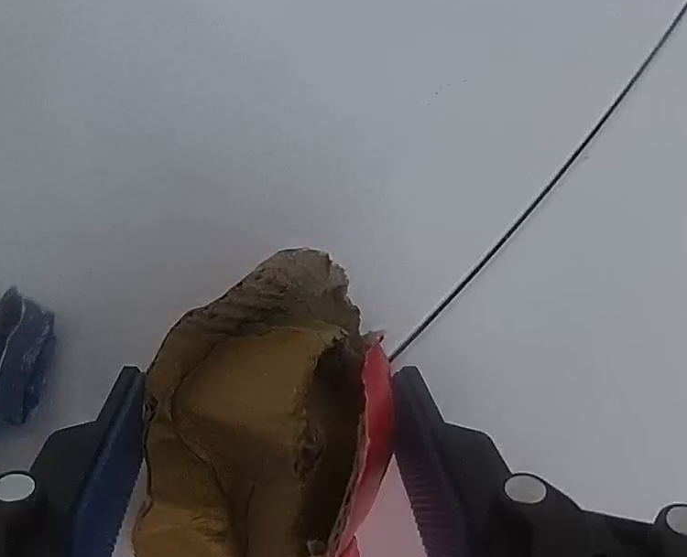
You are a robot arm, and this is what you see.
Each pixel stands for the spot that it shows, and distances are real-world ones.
<question>Tell me the distance between point x=34, y=549 and point x=205, y=371.</question>
<answer>Around 47mm</answer>
<question>Tell me the distance between point x=550, y=432 and point x=327, y=447.</question>
<answer>Around 63mm</answer>
<question>Tell me the distance between point x=247, y=39 and point x=548, y=355.</question>
<answer>Around 121mm</answer>
<question>Tell me how much more distant point x=247, y=39 is than point x=34, y=549.</question>
<answer>Around 93mm</answer>
<question>In this picture, how far from the camera is point x=550, y=432?</question>
<answer>Around 127mm</answer>
<question>Is it more than 300mm from the camera to point x=427, y=66?</question>
<answer>No</answer>
